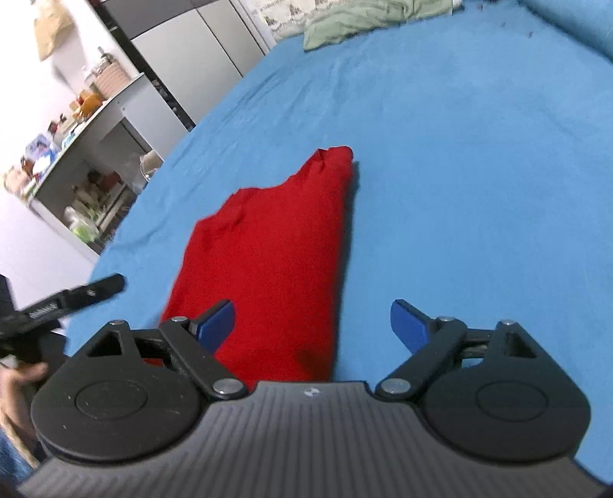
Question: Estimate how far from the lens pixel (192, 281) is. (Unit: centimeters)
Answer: I'd estimate 28.5 centimeters.

